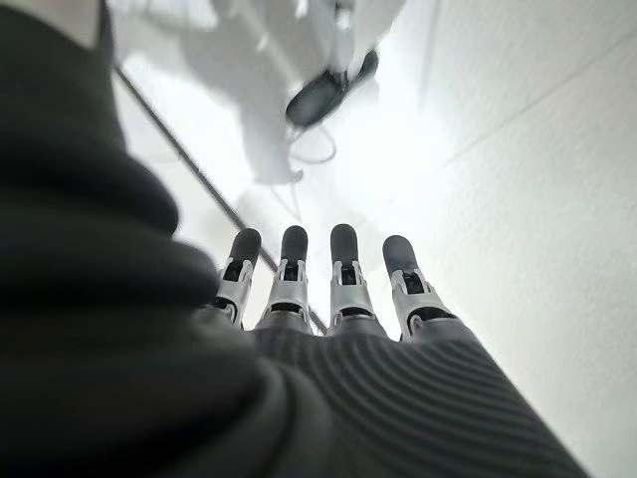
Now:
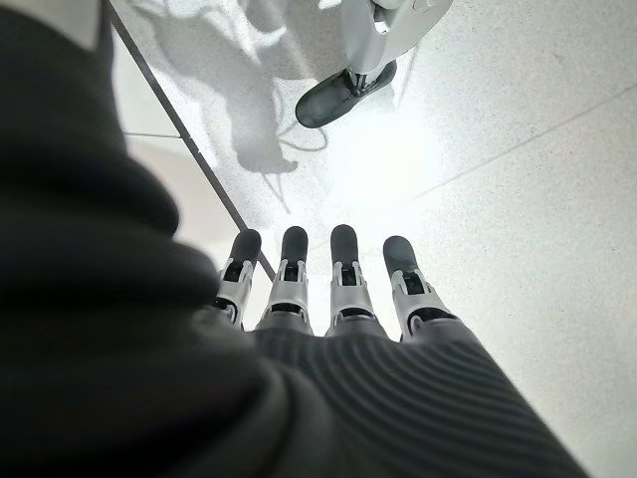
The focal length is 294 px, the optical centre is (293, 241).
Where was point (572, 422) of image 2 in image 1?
[616, 394]
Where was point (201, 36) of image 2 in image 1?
[187, 59]
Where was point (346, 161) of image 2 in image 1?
[343, 157]
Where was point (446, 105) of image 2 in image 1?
[434, 86]
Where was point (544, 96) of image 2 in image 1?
[534, 61]
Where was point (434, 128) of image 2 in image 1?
[426, 112]
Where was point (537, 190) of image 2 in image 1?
[543, 158]
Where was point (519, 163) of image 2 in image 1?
[518, 134]
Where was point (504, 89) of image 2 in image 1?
[491, 61]
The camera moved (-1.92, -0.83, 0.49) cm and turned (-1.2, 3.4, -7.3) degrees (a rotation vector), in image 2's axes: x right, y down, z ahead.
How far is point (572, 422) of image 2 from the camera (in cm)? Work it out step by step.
Match in image 1: (616, 394)
Lens distortion: too large to triangulate
Depth by eye ≈ 59.7 cm
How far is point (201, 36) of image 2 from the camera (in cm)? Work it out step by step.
Match in image 1: (187, 59)
Lens distortion: small
With the camera's turn undone = (187, 59) rotated by (1.2, -3.4, 7.3) degrees = (191, 33)
Parallax in x = 191 - 201 = -10 px
Pixels from centre = 191 - 293 = -102 px
Depth = (focal length × move right - pixels from centre × move ahead) / parallax = (294 × (-1.92) - (-102) × 0.49) / (-10) = (-564.48 - (-49.98)) / (-10) = -514.5 / (-10) = 51.5 cm
